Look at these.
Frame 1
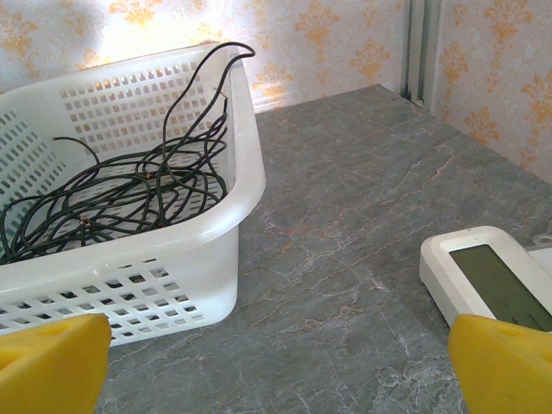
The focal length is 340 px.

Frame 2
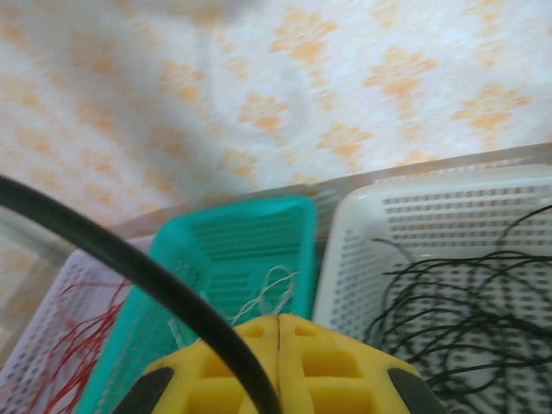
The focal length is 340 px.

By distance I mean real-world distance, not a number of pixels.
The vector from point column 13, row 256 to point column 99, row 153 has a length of 42.4cm.
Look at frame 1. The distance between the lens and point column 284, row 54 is 45.3cm.
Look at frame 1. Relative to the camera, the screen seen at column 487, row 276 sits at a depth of 17.9cm.
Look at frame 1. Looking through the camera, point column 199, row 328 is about 21.2cm away.
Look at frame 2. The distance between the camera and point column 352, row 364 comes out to 6.8cm.
